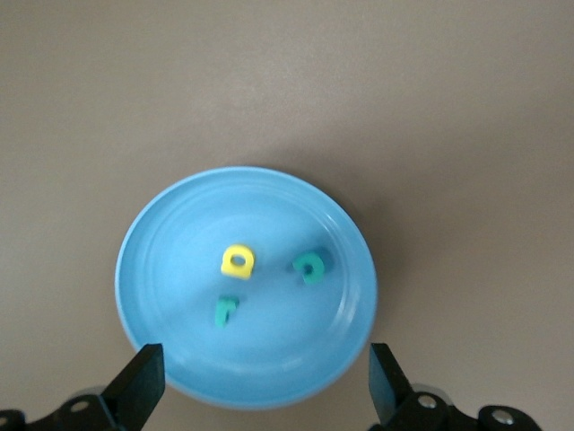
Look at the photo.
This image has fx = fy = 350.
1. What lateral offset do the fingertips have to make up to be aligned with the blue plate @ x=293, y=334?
Right by 1.3cm
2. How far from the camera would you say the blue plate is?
About 28.9cm
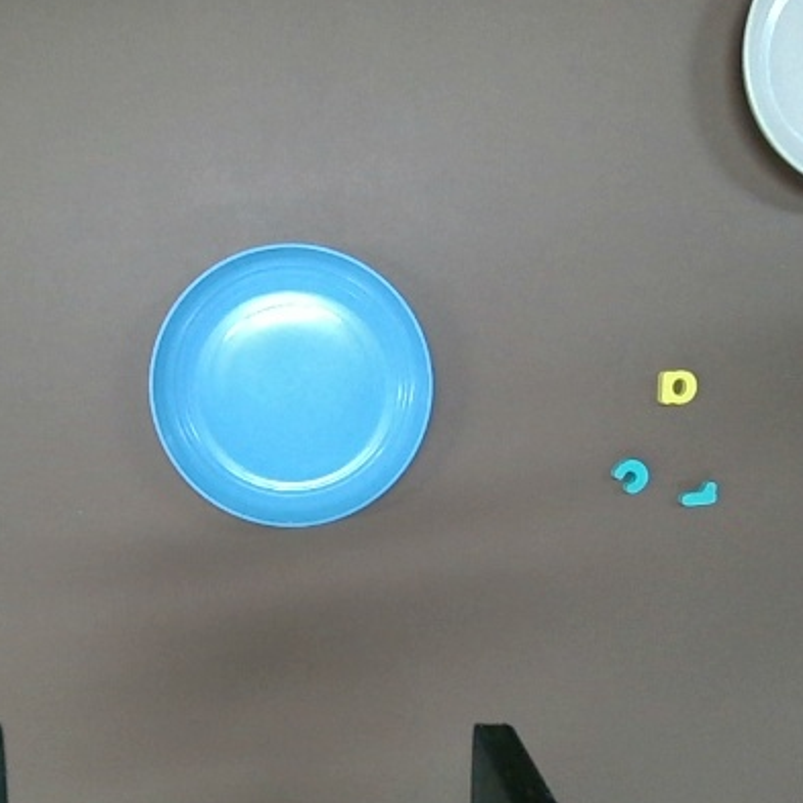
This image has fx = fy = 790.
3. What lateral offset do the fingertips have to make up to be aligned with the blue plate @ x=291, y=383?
Right by 1.0cm
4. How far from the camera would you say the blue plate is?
About 56.9cm
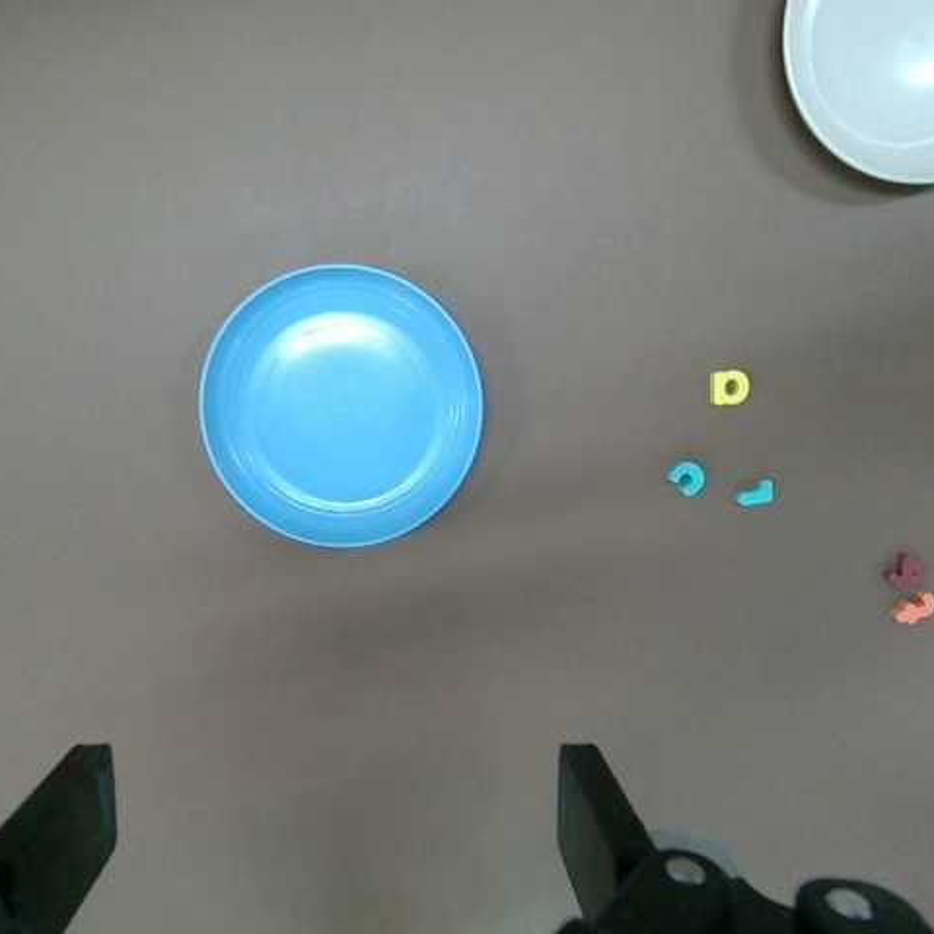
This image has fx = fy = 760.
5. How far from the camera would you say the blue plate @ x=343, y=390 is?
About 54.1cm
